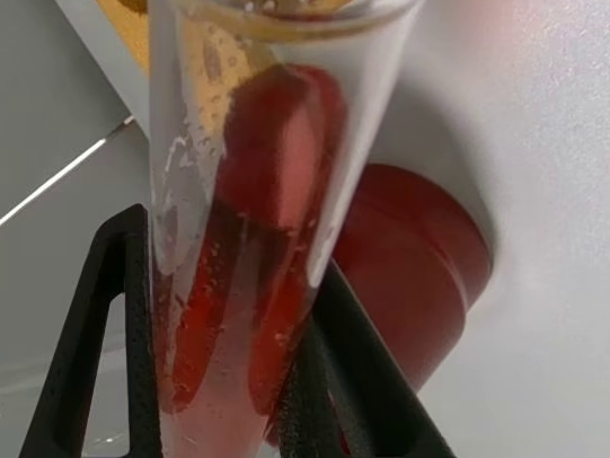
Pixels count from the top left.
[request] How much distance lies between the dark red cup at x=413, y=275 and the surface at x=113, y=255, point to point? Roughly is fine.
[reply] ~15 centimetres
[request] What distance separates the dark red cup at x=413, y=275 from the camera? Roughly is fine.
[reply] ~25 centimetres
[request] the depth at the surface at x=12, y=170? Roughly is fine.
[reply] ~34 centimetres
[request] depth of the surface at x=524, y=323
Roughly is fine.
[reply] ~31 centimetres
